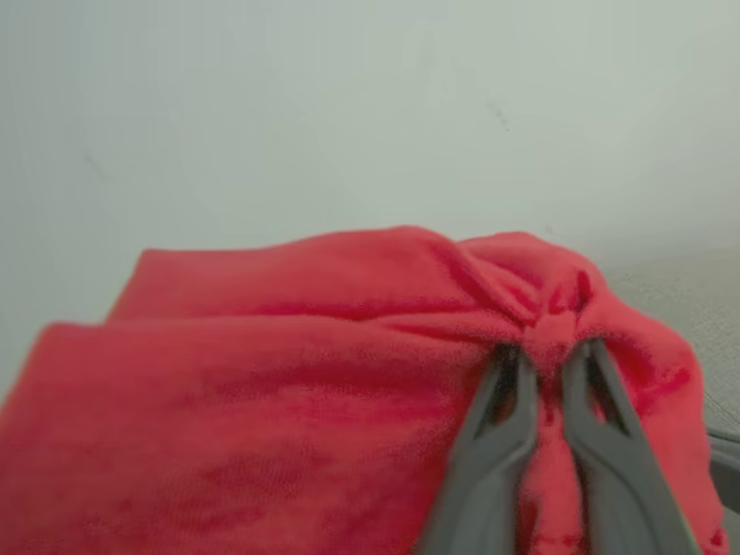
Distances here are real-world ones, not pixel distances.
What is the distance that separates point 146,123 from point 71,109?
58 mm

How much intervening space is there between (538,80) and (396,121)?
0.638 feet

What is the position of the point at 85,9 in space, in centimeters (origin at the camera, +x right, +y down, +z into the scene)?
(-22.9, -22.3, 57.2)

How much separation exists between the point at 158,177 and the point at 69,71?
0.115 m

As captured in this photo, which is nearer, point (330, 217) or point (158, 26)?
point (158, 26)

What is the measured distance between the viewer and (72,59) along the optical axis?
0.588 meters

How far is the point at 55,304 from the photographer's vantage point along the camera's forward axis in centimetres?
69.3

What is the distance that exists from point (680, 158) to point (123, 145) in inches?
30.16

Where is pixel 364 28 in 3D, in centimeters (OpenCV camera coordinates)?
(-0.3, -25.7, 64.7)

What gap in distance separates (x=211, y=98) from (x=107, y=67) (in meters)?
0.086

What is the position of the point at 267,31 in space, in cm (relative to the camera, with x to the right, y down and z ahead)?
(-9.3, -23.6, 62.2)

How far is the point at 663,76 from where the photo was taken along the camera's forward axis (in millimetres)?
795

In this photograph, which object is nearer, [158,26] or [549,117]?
[158,26]

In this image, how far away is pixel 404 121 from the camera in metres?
0.713

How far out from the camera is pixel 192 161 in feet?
2.178

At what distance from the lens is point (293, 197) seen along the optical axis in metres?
0.719

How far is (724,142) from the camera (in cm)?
90.5

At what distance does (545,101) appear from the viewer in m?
0.756

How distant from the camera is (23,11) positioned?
561mm

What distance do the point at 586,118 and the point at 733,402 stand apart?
1.523 feet
